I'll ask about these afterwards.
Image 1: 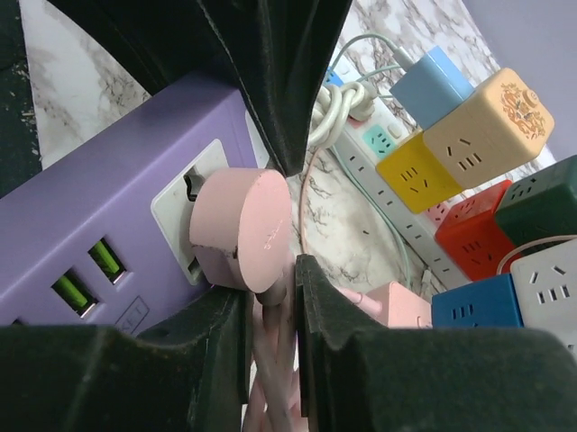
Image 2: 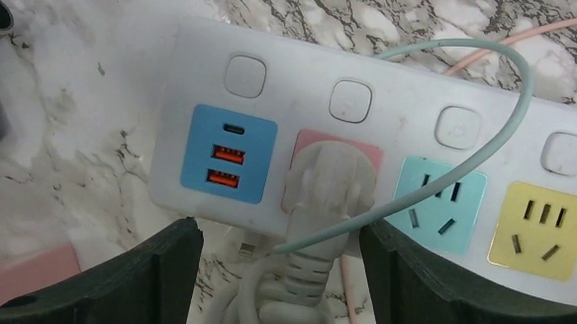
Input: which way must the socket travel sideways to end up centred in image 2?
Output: Left.
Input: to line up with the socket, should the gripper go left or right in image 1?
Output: Right.
